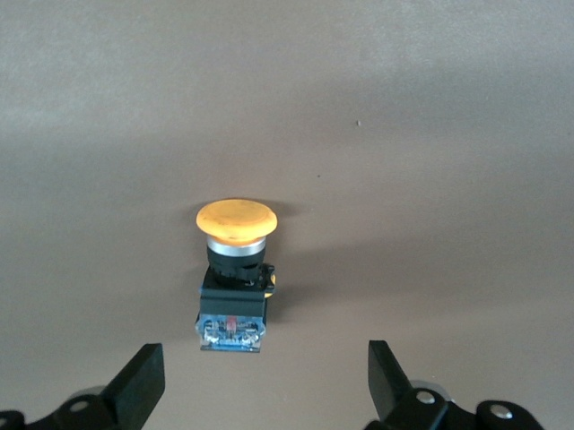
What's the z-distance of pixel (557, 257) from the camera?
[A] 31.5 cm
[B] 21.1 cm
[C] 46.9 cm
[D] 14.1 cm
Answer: B
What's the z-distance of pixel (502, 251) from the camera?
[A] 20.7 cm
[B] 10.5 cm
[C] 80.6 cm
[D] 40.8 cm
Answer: A
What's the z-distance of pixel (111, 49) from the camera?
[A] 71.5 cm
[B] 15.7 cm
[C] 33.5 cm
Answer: B
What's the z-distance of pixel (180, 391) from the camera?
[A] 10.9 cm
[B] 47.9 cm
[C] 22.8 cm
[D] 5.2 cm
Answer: C
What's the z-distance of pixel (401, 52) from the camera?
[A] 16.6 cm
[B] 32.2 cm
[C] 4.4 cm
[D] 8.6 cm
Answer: A
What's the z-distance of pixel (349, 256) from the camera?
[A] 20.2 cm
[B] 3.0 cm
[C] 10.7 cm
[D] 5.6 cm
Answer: A
